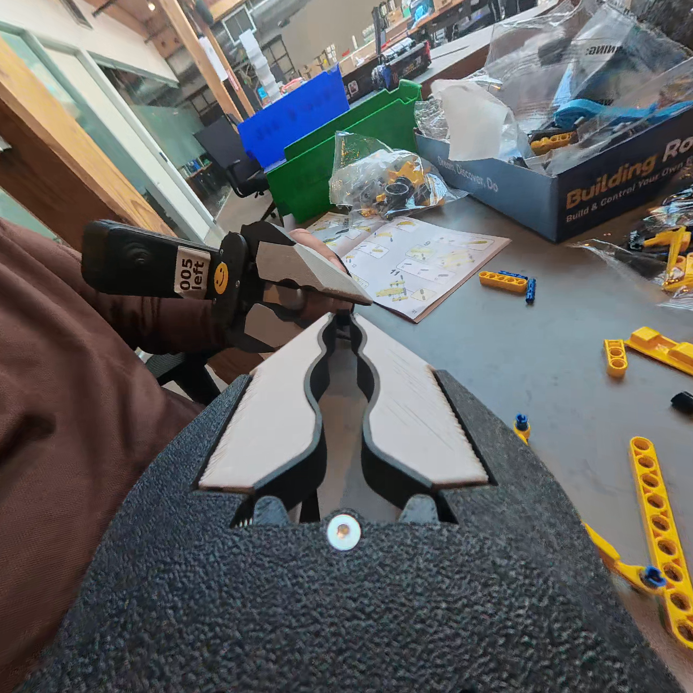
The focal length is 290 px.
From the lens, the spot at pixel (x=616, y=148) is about 8 inches away.
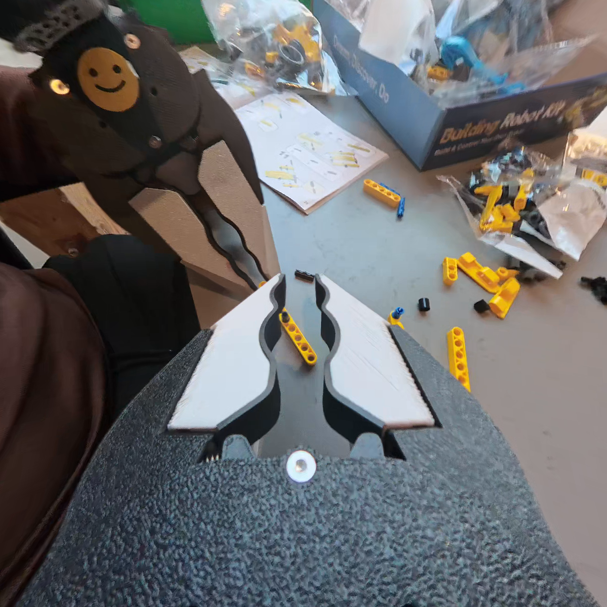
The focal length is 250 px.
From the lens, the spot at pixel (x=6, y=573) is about 7 inches away.
